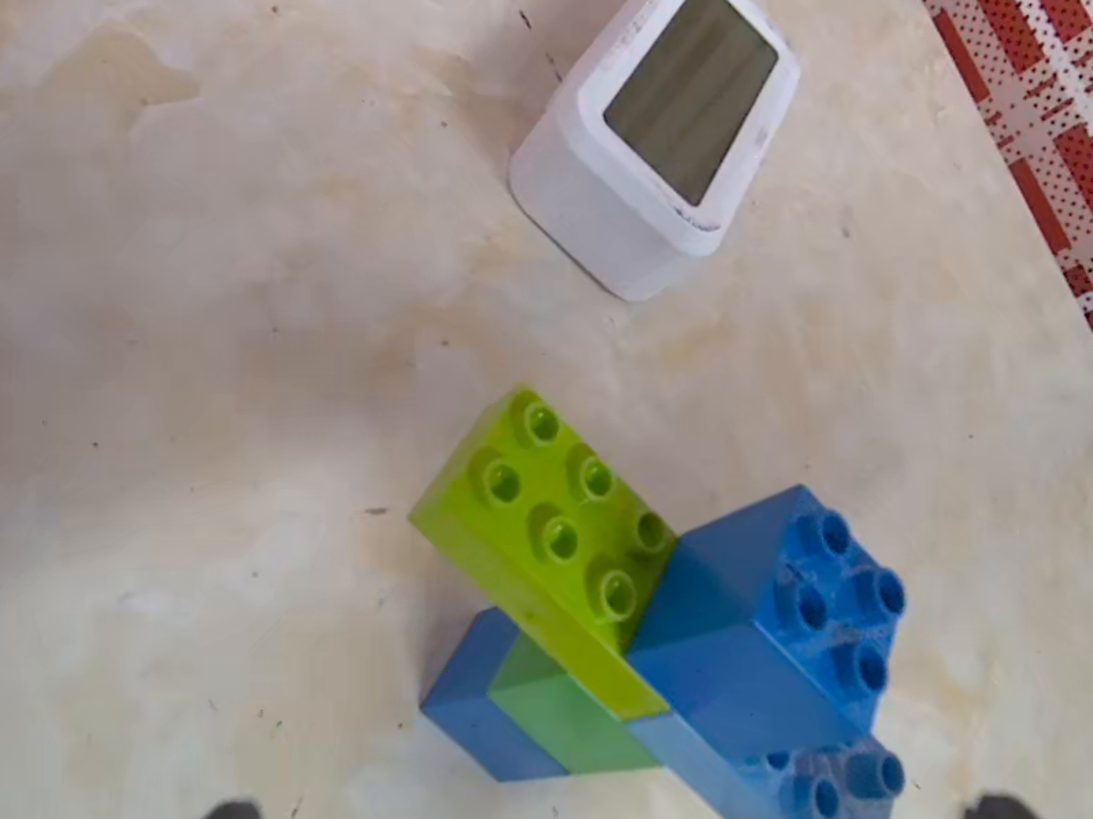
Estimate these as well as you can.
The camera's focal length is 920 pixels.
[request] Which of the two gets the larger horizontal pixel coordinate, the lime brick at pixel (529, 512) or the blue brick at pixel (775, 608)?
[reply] The blue brick.
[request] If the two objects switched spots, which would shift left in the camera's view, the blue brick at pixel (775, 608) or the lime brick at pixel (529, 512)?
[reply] The blue brick.
